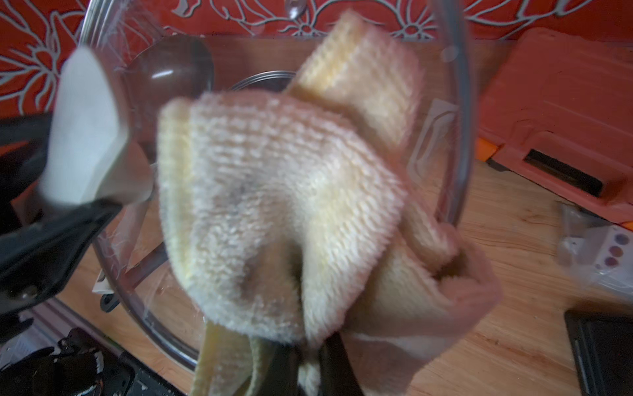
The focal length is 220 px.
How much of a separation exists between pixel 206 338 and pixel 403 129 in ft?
0.324

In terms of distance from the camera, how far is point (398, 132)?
6.4 centimetres

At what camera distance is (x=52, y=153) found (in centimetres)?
9.9

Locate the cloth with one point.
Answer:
(280,206)

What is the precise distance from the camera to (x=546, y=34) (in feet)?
1.051

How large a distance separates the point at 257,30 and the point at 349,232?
0.665 metres

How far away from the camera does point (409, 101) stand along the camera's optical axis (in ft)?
0.204

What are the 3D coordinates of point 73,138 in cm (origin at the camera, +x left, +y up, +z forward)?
(9.4, 2.0, 8.8)

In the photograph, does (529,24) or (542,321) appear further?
(529,24)

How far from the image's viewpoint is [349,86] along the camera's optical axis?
0.060 m

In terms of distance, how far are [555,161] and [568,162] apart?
1.1 cm

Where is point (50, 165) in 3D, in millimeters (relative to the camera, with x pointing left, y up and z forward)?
(118, 11, 101)

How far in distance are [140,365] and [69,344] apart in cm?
16.3

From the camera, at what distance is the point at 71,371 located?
0.396 m

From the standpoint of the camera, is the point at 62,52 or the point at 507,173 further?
the point at 62,52

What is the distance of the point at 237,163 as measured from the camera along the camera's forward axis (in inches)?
2.20

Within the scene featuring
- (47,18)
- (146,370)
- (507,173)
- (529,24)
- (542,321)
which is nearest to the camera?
(542,321)

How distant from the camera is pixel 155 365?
0.415m
